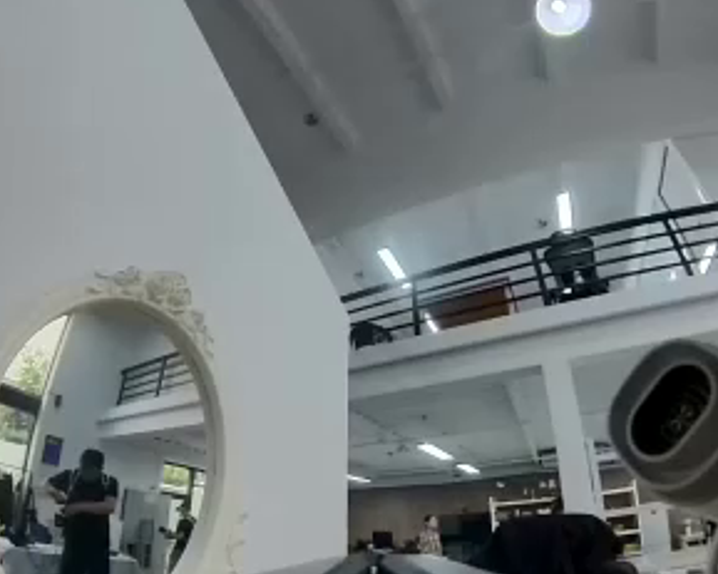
Operator: Please report the distance between the lens and the dryer at x=699, y=421. Report lengths in metres. Reply in plain English.
Robot: Somewhere near 0.10 metres.
Operator: Checking: how far is the surface at x=515, y=239 from my camera right now? Report lengths in metres. Reply in plain English.
Robot: Roughly 5.45 metres.
Operator: Find the depth of the surface at x=614, y=185. Report lengths in metres. Reply in plain English.
Robot: 4.72 metres.
